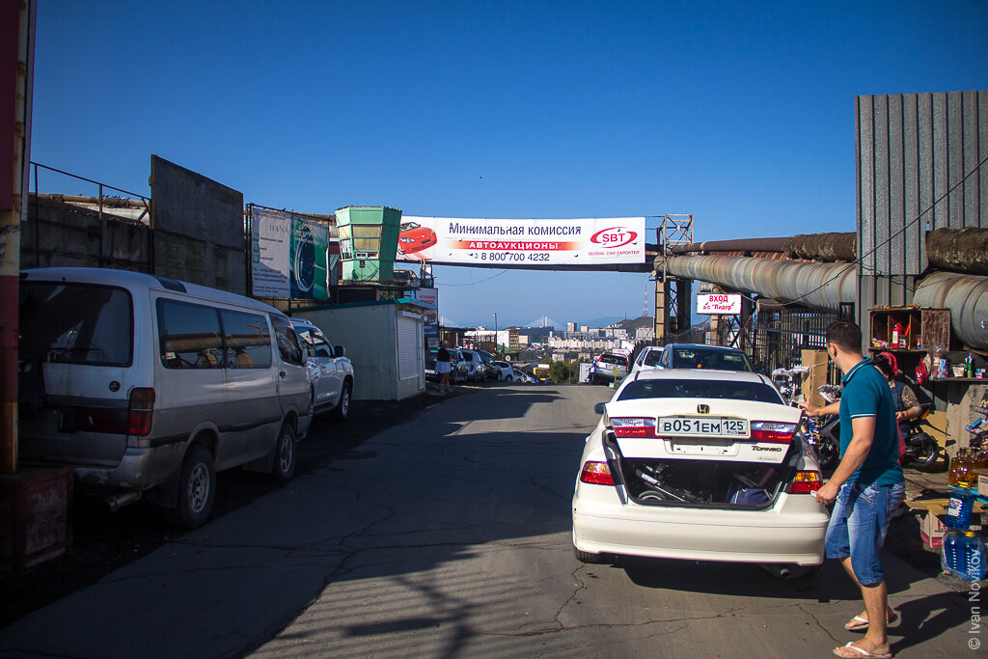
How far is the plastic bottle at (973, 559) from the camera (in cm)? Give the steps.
Endpoints: (973, 531), (973, 581)
Actual size ~ 33.1 cm
Size in the image = 581 - 531 = 50 px
Focal length ~ 710 px
Distance = focal length * actual size / size in the image = 710 * 33.1 / 50 = 470.0 cm
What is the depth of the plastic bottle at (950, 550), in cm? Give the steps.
Endpoints: (953, 531), (948, 573)
Actual size ~ 29.6 cm
Size in the image = sqrt((953 - 948)**2 + (573 - 531)**2) = 42 px
Distance = focal length * actual size / size in the image = 710 * 29.6 / 42 = 500.4 cm
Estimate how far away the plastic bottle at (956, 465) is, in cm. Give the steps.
Endpoints: (961, 448), (958, 486)
Actual size ~ 37.8 cm
Size in the image = sqrt((961 - 958)**2 + (486 - 448)**2) = 38 px
Distance = focal length * actual size / size in the image = 710 * 37.8 / 38 = 706.3 cm
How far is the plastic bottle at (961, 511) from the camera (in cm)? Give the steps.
Endpoints: (963, 486), (956, 530)
Actual size ~ 32.0 cm
Size in the image = sqrt((963 - 956)**2 + (530 - 486)**2) = 45 px
Distance = focal length * actual size / size in the image = 710 * 32.0 / 45 = 504.9 cm
